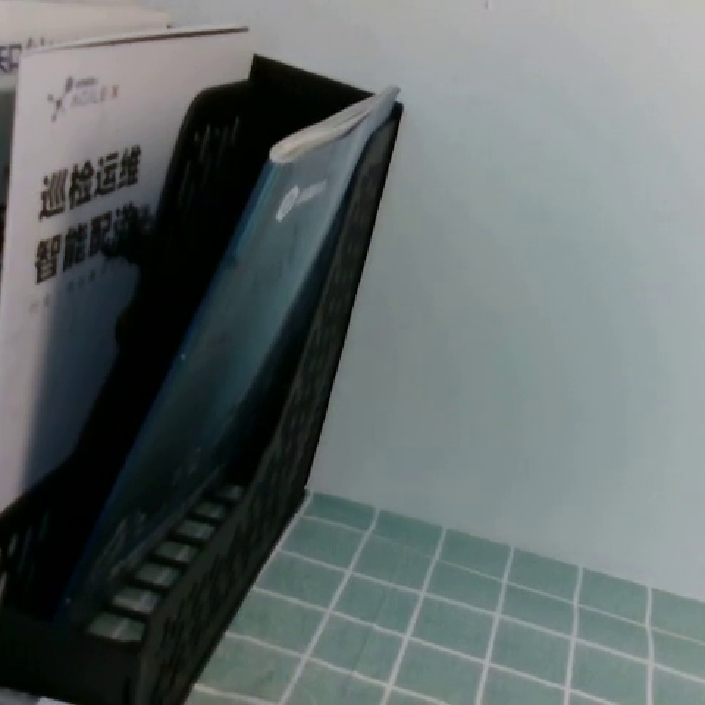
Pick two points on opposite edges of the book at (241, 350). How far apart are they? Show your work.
Physical span ≈ 25.6 cm
Opposite edges: (148, 550), (359, 102)
Span in the image = √((359 − 148)² + (550 − 102)²) = 495 px
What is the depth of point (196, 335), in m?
0.323
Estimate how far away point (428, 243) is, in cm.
52.7
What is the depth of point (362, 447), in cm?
58.7
